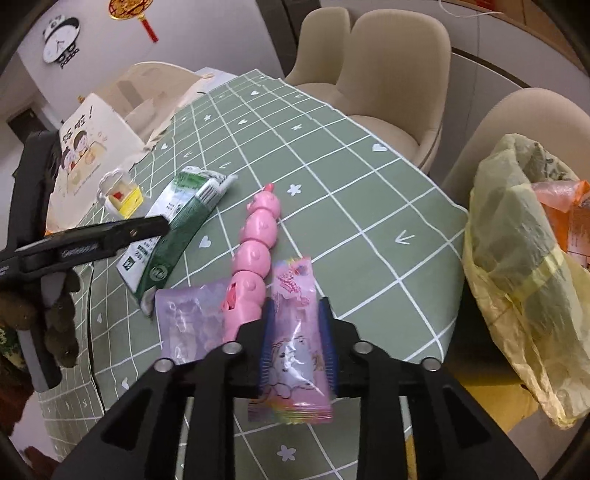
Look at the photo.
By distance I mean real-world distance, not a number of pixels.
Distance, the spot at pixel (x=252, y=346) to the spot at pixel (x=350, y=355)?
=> Around 37 millimeters
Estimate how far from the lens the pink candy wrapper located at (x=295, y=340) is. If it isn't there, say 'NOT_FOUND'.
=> Around 106 millimeters
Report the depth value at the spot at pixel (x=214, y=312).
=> Around 171 millimeters
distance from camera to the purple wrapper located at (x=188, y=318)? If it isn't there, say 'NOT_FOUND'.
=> Around 175 millimeters
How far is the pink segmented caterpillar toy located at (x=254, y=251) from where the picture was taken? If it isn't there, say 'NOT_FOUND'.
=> Around 155 millimeters
